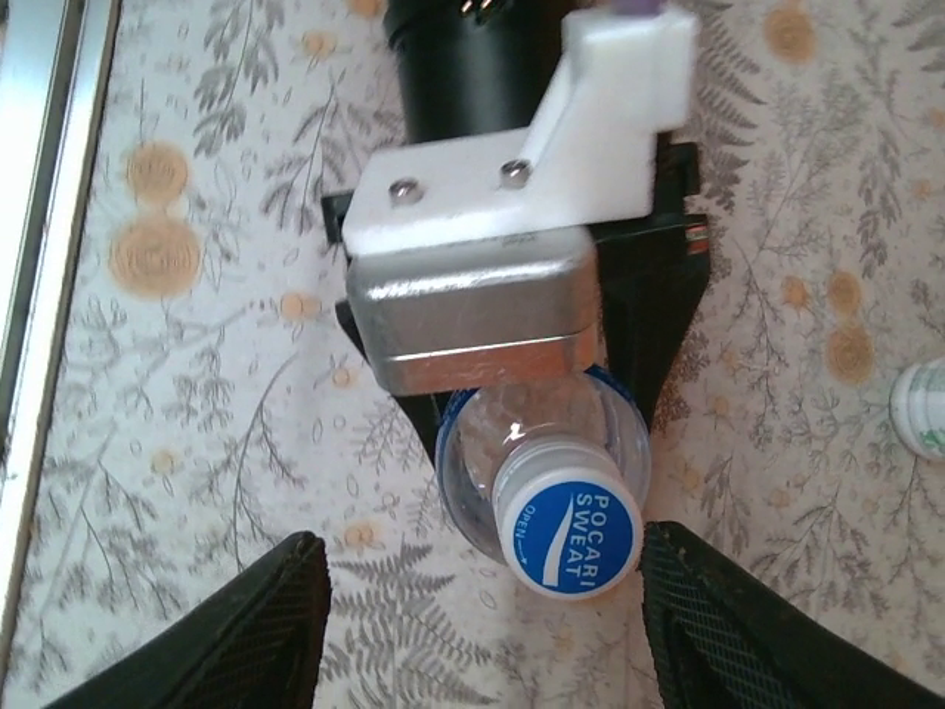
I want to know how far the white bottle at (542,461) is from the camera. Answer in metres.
It's about 0.121 metres away.
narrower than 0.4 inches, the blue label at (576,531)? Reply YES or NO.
NO
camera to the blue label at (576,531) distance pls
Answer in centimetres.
It's 11.7 centimetres away.
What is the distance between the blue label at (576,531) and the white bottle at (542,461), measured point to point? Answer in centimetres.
The distance is about 1.5 centimetres.
